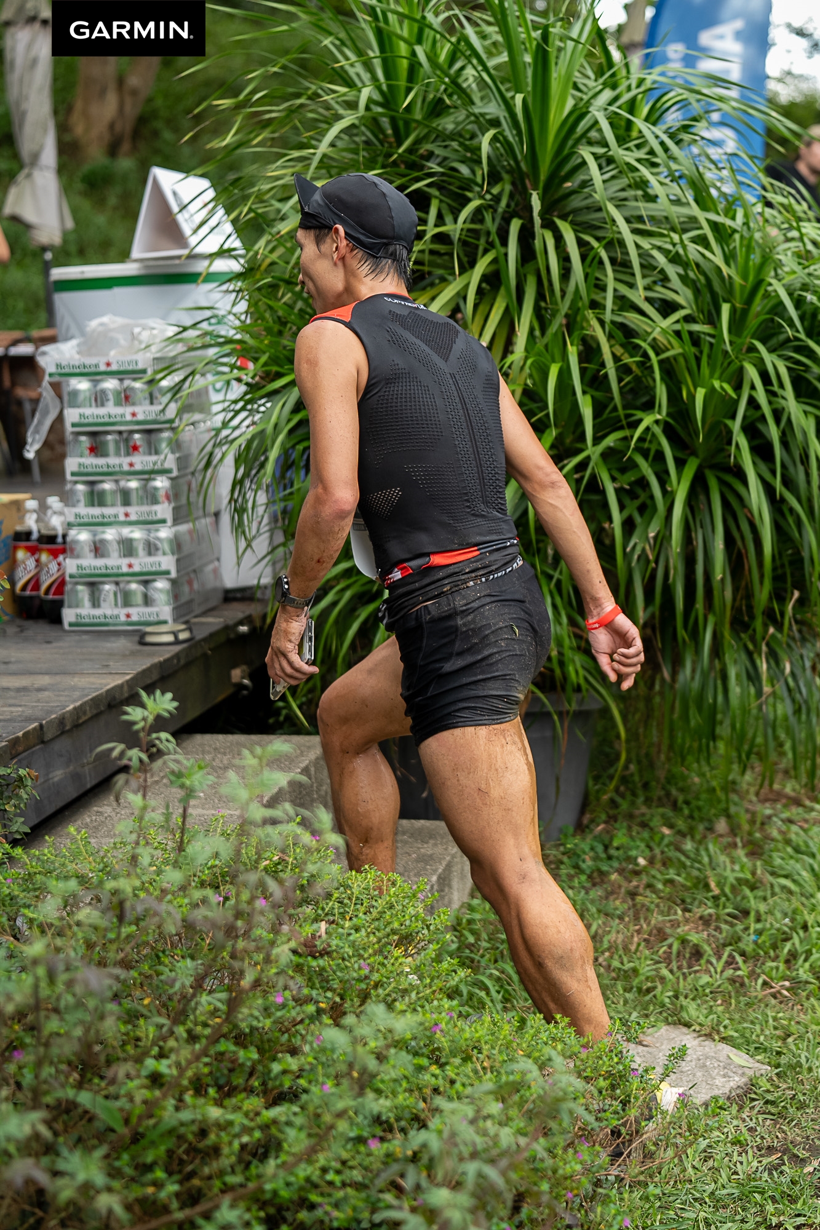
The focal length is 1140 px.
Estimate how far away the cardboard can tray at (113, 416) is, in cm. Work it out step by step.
Edge pixels: (64, 419), (174, 415)
Real span ≈ 35.8 cm
Apparent span = √((174 - 64)² + (419 - 415)²) = 110 px
Depth = focal length × real span / apparent span = 1140 × 35.8 / 110 = 371.0 cm
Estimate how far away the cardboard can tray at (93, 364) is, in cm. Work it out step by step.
Edge pixels: (47, 368), (151, 363)
Real span ≈ 33.9 cm
Apparent span = √((151 - 47)² + (368 - 363)²) = 104 px
Depth = focal length × real span / apparent span = 1140 × 33.9 / 104 = 371.6 cm
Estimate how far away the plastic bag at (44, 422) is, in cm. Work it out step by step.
Edge pixels: (48, 380), (24, 457)
Real span ≈ 30.4 cm
Apparent span = √((48 - 24)² + (457 - 380)²) = 81 px
Depth = focal length × real span / apparent span = 1140 × 30.4 / 81 = 427.9 cm
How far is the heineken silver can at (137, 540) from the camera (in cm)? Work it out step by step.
Edge pixels: (136, 526), (136, 557)
Real span ≈ 10.0 cm
Apparent span = 557 - 526 = 31 px
Depth = focal length × real span / apparent span = 1140 × 10.0 / 31 = 367.7 cm
